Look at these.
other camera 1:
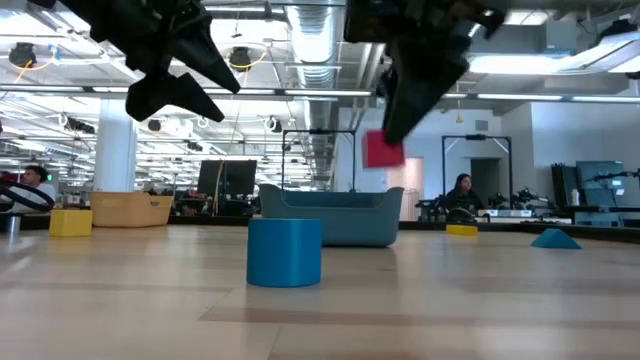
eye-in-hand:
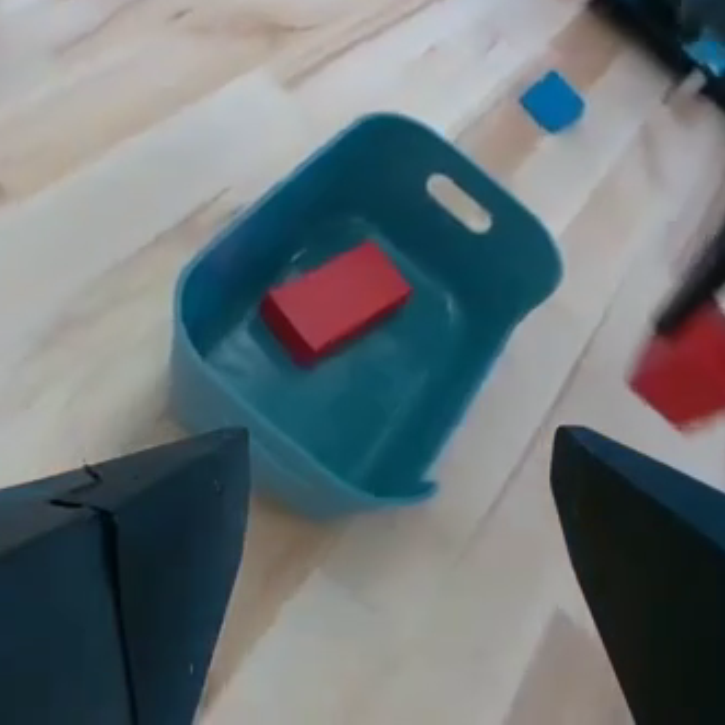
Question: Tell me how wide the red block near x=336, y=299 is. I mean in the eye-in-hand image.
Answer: 32 mm

